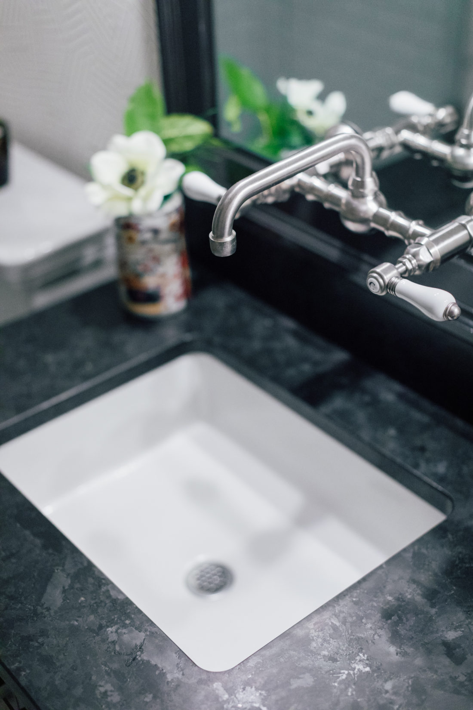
Q1. what is distance between the metal drain strainer at <209, 578> and the second faucet handle at <413, 293>
1: 64.1 cm
2: 17.9 cm
3: 33.9 cm
A1. 3

Q2. Jaw opening for the white anemone flower at <133, 174>?
1: 8.6 cm
2: 18.3 cm
A2. 1

Q3. length the glass vase please
1: 12.4 cm
2: 26.7 cm
A3. 1

